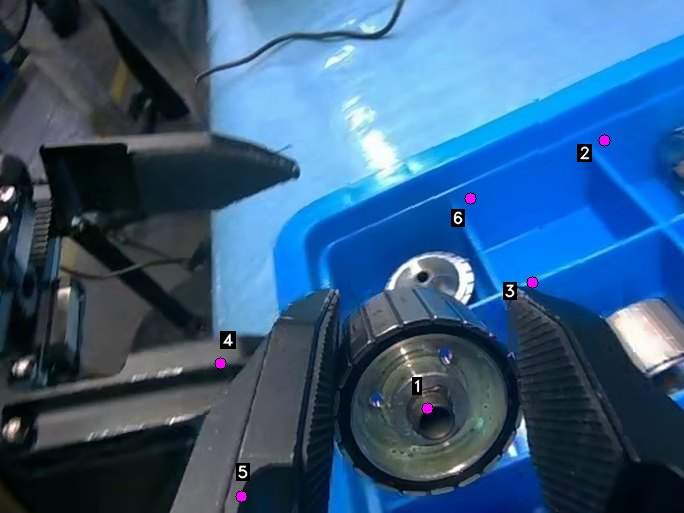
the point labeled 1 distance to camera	8.9 centimetres
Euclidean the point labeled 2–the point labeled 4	16.8 centimetres
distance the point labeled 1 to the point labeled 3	8.8 centimetres
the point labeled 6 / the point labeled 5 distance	16.3 centimetres
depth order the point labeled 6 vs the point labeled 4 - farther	the point labeled 6
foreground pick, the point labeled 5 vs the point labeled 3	the point labeled 5
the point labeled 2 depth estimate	19.6 centimetres
